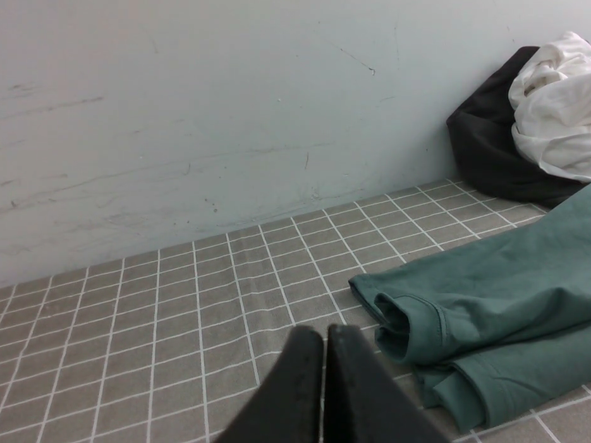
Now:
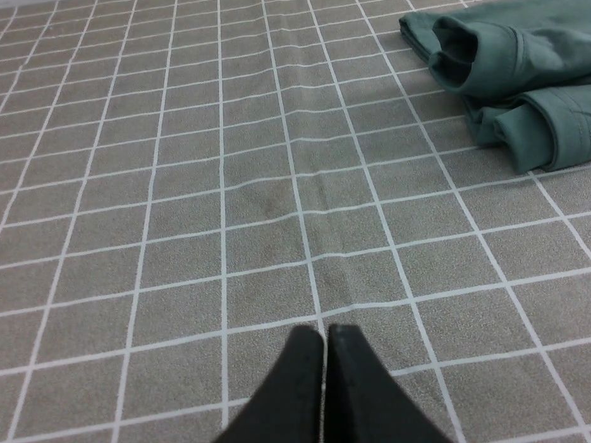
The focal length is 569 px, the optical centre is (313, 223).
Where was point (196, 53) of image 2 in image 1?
[179, 324]
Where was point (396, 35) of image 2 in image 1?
[347, 292]
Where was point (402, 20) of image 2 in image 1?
[351, 281]
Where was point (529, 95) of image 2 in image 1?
[457, 363]
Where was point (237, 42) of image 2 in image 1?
[214, 309]
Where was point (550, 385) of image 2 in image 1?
out of view
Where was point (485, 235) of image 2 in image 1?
out of view
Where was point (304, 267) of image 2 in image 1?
out of view
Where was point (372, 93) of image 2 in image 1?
hidden
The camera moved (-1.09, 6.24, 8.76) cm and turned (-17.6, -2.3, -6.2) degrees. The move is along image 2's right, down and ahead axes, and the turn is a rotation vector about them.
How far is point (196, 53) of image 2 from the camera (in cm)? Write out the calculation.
In image 1: (179, 324)
Lens distortion: small
Without the rotation = (179, 324) rotated by (17.6, 2.3, 6.2) degrees = (203, 134)
Shift in y = 134 - 53 = 81 px
Pixels from centre = 134 - 223 = -89 px
Depth = (focal length * move down - pixels from centre * move ahead) / shift = (569 * 6.24 - (-89) * 8.76) / 81 = (3550.56 - (-779.64)) / 81 = 4330.2 / 81 = 53.5 cm
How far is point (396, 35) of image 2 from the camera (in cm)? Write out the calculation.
In image 1: (347, 292)
Lens distortion: small
Without the rotation = (347, 292) rotated by (17.6, 2.3, 6.2) degrees = (372, 121)
Shift in y = 121 - 35 = 86 px
Pixels from centre = 121 - 223 = -102 px
Depth = (focal length * move down - pixels from centre * move ahead) / shift = (569 * 6.24 - (-102) * 8.76) / 86 = (3550.56 - (-893.52)) / 86 = 4444.08 / 86 = 51.7 cm
